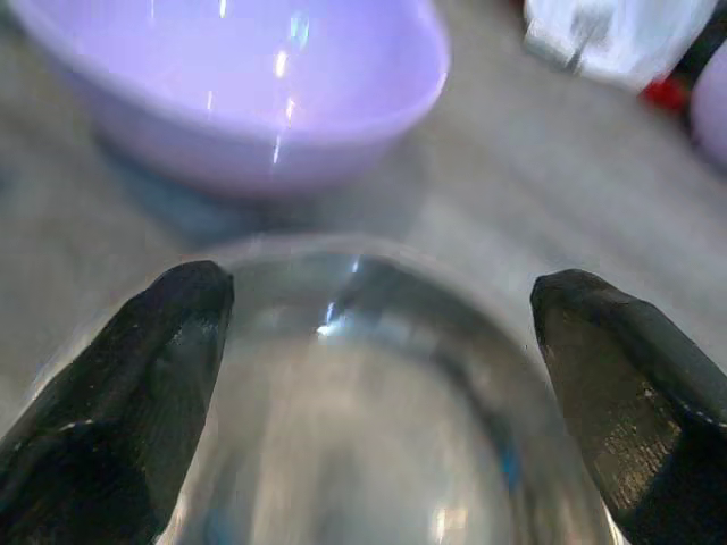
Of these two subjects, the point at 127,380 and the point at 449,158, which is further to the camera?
the point at 449,158

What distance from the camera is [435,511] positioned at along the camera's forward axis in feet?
0.46

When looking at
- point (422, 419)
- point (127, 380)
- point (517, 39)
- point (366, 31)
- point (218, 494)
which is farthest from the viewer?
point (517, 39)

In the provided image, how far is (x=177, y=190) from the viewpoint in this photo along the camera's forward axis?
0.18 m

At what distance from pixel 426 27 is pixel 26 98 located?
163 mm

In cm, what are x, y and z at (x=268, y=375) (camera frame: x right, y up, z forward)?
(-3.2, -3.6, 15.2)

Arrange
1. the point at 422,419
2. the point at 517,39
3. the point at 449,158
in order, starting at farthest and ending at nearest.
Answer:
1. the point at 517,39
2. the point at 449,158
3. the point at 422,419

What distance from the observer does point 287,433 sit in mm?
144

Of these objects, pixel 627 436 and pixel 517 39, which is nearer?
pixel 627 436

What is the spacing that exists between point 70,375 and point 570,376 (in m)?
0.08

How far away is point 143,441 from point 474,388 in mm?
131

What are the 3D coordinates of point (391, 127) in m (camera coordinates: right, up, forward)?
(0.010, 0.054, 0.181)

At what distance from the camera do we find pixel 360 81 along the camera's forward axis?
207 mm

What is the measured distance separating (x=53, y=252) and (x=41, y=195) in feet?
0.08

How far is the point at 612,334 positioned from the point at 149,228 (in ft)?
0.51

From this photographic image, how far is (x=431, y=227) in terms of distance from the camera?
0.21 meters

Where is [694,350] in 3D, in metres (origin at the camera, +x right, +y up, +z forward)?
(0.046, -0.012, 0.065)

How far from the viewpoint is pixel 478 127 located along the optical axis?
272 mm

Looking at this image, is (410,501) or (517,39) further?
(517,39)

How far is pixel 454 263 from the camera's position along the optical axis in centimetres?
20.5

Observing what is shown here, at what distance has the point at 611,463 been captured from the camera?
0.07 meters

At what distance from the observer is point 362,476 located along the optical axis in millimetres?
141

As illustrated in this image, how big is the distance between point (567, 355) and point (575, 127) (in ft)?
0.89
